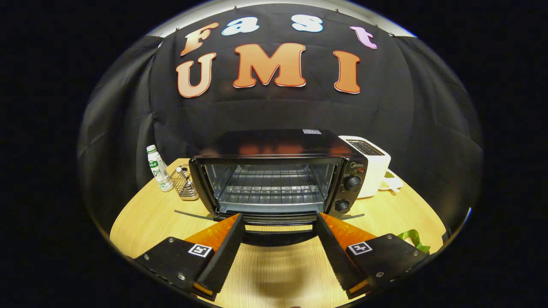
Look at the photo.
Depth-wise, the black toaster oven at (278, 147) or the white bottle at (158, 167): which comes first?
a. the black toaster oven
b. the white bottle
a
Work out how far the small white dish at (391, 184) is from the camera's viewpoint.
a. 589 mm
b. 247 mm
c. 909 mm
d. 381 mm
d
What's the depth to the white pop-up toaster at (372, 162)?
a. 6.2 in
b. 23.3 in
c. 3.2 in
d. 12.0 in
d
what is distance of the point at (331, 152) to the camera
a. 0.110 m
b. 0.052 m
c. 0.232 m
c
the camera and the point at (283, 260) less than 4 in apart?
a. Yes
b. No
b
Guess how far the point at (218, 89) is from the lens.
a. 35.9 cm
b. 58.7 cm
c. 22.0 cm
b
